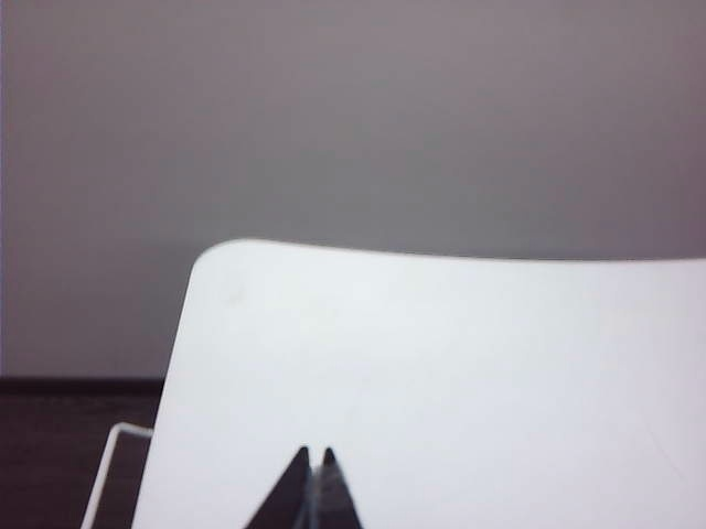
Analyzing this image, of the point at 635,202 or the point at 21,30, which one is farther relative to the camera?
the point at 635,202

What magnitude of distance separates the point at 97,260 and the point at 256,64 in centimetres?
44.9

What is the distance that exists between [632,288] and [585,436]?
205 millimetres

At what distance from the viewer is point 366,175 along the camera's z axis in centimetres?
79.7

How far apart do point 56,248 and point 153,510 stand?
0.713m

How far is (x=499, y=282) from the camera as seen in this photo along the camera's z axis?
474 millimetres

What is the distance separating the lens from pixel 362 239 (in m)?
0.878

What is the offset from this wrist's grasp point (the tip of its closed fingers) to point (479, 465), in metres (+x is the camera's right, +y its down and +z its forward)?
(0.084, 0.089, 0.225)

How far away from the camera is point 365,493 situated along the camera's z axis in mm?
296

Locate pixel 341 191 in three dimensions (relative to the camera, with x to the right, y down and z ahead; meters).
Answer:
(-0.034, -0.121, 0.811)

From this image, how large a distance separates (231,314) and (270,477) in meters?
0.147

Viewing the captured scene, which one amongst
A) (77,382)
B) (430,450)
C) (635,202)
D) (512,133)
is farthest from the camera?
(77,382)

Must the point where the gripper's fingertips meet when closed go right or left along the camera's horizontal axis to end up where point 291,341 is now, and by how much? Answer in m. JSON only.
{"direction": "left", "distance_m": 0.045}

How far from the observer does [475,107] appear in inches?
29.13

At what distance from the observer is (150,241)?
2.781ft

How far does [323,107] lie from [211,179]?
211 mm

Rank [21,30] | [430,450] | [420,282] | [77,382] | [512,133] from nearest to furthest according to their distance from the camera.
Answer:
[430,450] < [420,282] < [21,30] < [512,133] < [77,382]

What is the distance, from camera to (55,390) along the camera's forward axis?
3.545 feet

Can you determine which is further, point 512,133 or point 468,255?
point 468,255

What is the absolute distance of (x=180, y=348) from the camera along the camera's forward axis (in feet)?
1.207

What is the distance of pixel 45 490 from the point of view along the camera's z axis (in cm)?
94.3

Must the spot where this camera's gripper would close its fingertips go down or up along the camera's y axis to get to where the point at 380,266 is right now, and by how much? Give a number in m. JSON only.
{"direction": "up", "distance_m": 0.038}

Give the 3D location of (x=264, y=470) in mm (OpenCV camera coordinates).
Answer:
(-59, 122, 300)

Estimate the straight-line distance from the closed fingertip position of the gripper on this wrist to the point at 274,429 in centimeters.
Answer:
24.3

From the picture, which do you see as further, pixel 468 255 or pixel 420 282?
pixel 468 255

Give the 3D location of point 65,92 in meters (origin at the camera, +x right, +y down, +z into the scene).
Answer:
(-0.402, -0.236, 0.682)

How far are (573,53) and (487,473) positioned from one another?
61.4 centimetres
